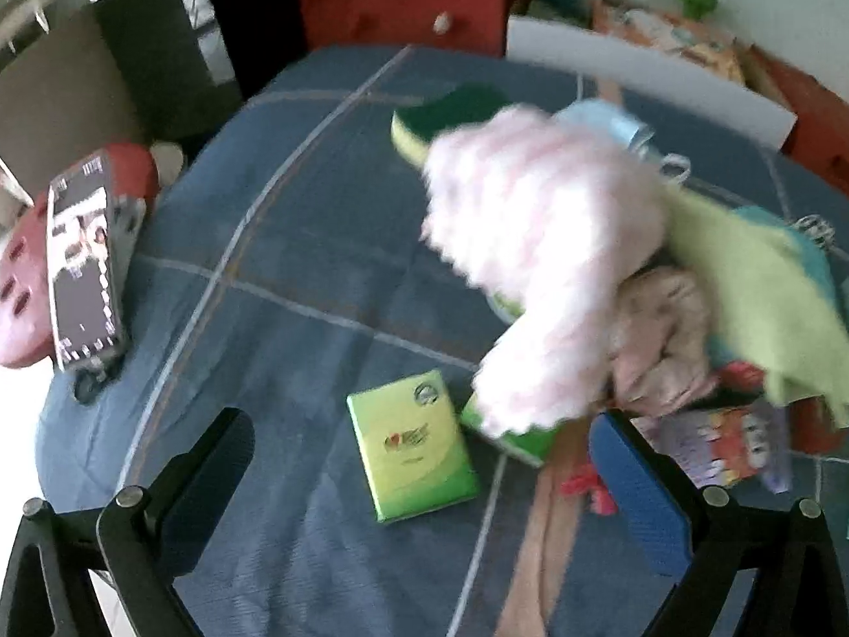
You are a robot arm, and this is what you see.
Query: To grasp the green tissue pack, what opening width is needed?
Result: Just about 46 mm.
Query: Work out how far the crumpled beige-pink cloth is from the camera's viewpoint.
Result: Its depth is about 168 mm.
Query: Could you check which is nearer to the camera, the fluffy pink towel or the phone?
Result: The fluffy pink towel is the nearer one.
Query: Need to know the nearer one: the green tissue pack or the blue checked tablecloth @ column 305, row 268.
Result: Going with the green tissue pack.
